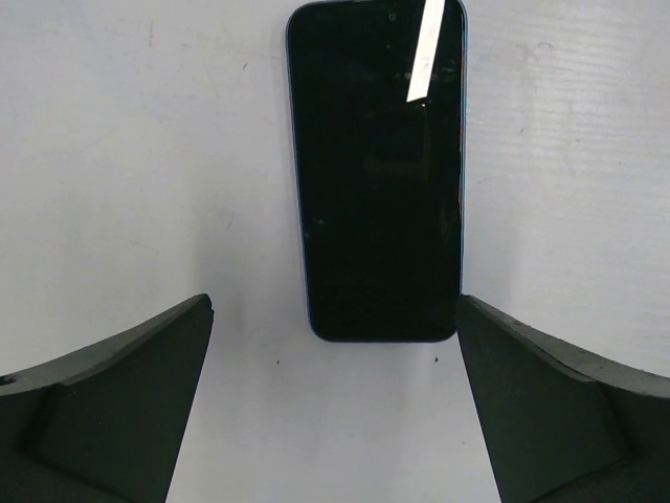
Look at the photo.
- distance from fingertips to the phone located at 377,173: 6.0cm.
